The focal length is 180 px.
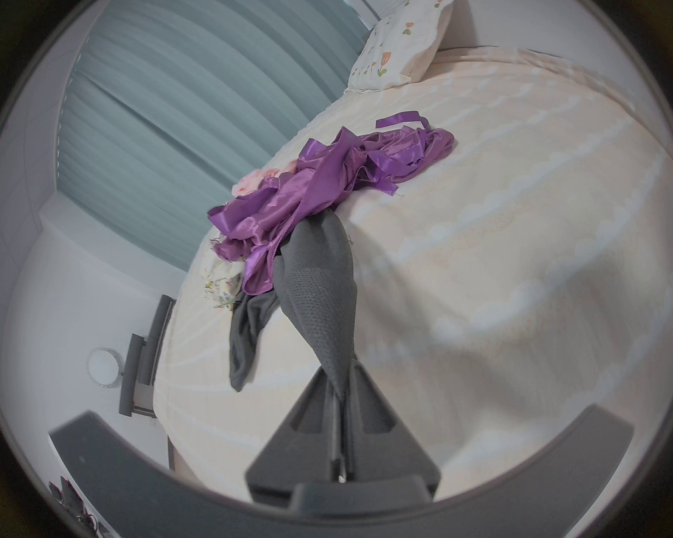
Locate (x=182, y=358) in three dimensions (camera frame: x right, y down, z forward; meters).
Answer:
(-0.530, 0.306, 0.469)

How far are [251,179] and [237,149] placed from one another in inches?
51.90

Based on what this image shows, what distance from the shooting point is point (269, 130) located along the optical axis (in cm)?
110.9

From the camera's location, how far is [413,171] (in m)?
0.179

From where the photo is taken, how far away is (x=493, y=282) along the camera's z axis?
0.318ft

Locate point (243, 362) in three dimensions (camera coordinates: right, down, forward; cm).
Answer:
(-12.0, 12.0, 20.4)

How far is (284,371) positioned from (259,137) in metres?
1.568

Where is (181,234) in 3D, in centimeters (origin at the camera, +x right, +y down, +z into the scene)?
(-187.2, -42.0, 177.2)

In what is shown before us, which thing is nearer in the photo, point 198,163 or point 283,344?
point 283,344

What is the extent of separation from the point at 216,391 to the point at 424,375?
341mm

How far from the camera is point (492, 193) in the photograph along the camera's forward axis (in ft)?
0.385

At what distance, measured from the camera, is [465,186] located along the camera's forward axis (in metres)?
0.137

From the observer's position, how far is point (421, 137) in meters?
0.168

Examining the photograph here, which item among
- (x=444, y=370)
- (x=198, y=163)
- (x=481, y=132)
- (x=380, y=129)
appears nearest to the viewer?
(x=444, y=370)

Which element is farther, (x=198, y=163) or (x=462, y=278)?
(x=198, y=163)

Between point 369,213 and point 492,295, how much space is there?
0.478ft

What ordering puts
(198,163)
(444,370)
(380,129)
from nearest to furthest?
1. (444,370)
2. (380,129)
3. (198,163)

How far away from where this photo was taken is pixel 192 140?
1.016 metres

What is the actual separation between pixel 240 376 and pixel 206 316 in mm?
320

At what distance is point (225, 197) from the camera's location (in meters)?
1.500

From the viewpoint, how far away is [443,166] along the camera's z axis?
16.3 centimetres

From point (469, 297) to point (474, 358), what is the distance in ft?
0.130

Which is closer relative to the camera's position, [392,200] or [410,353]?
[410,353]
